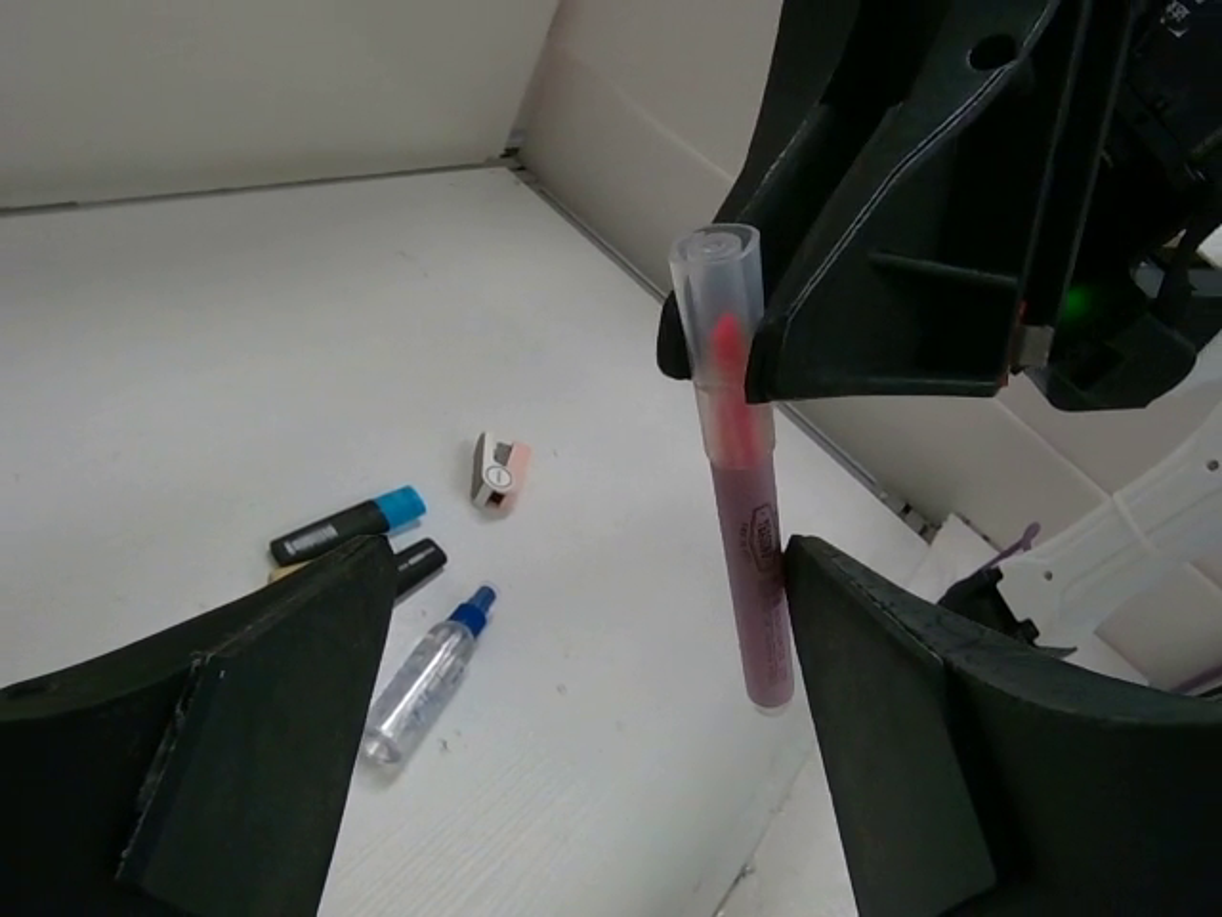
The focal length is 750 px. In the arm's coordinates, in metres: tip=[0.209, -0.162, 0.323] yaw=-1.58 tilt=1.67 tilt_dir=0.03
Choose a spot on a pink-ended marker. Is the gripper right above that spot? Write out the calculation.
Pink-ended marker: at (715, 262)
Going straight down, the gripper lands at: (586, 550)
Offset right in the image ≈ -0.009 m (measured in the arm's xy plane; from this camera angle, the point appears right of the landing spot)
Offset up in the image ≈ 0.001 m
Image right, in the arm's axes = (cos(yaw), sin(yaw)) = (cos(-1.58), sin(-1.58)) = (-0.009, -1.000)
Image up, in the arm's axes = (-sin(yaw), cos(yaw)) = (1.000, -0.009)
Move = offset right × image right + offset up × image up = -0.009 × (-0.009, -1.000) + 0.001 × (1.000, -0.009) = (0.001, 0.009) m
Target = tip + move = (0.209, -0.162) + (0.001, 0.009) = (0.210, -0.153) m
Distance to move = √(0.001² + 0.009²) = 0.009 m
Lined up (within 0.02 m)? 0.009 < 0.02, so yes
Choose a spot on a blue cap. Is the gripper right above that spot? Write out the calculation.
Blue cap: at (401, 505)
Going straight down, the gripper lands at: (586, 550)
Offset right in the image ≈ -0.017 m
Offset up in the image ≈ 0.256 m
Image right, in the arm's axes = (cos(yaw), sin(yaw)) = (cos(-1.58), sin(-1.58)) = (-0.009, -1.000)
Image up, in the arm's axes = (-sin(yaw), cos(yaw)) = (1.000, -0.009)
Move = offset right × image right + offset up × image up = -0.017 × (-0.009, -1.000) + 0.256 × (1.000, -0.009) = (0.256, 0.015) m
Target = tip + move = (0.209, -0.162) + (0.256, 0.015) = (0.465, -0.147) m
Distance to move = √(0.256² + 0.015²) = 0.256 m
Lined up (within 0.02 m)? 0.256 ≥ 0.02, so no
